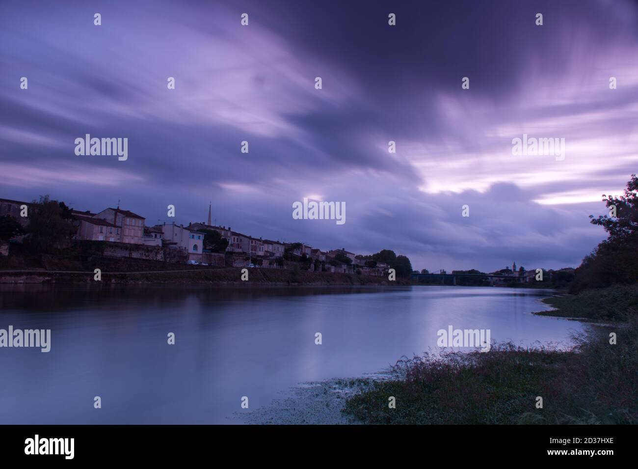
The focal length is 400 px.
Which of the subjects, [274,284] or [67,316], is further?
[274,284]

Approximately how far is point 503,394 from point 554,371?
308 cm

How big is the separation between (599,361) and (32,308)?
99.4 feet

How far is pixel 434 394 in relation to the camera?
9.23m

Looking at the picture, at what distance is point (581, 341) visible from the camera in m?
13.8

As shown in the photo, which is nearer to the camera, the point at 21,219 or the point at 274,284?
the point at 21,219

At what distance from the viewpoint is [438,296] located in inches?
2901

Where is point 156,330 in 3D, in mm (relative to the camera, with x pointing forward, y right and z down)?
(21172, -8593, 5096)

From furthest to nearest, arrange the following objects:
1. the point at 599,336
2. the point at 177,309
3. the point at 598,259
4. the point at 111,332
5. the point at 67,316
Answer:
the point at 598,259 > the point at 177,309 > the point at 67,316 > the point at 111,332 > the point at 599,336

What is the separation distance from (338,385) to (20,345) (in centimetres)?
1334

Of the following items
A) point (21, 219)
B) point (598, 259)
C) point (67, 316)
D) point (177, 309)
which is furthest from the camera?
point (21, 219)

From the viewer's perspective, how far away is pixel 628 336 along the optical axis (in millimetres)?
11727

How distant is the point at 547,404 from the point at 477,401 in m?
1.37

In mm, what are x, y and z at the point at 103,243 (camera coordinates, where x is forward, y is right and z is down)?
(57344, -30951, 1268)

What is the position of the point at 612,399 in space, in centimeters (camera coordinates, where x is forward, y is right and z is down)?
(739, 543, 304)

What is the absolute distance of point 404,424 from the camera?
7922 millimetres

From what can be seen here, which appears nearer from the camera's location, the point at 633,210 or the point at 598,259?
the point at 633,210

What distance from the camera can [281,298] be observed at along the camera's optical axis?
47.4 metres

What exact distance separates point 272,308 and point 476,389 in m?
27.9

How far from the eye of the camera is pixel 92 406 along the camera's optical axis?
10070mm

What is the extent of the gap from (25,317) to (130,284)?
31.9 m

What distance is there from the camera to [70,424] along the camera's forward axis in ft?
29.5

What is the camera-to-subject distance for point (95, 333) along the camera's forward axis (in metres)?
19.5
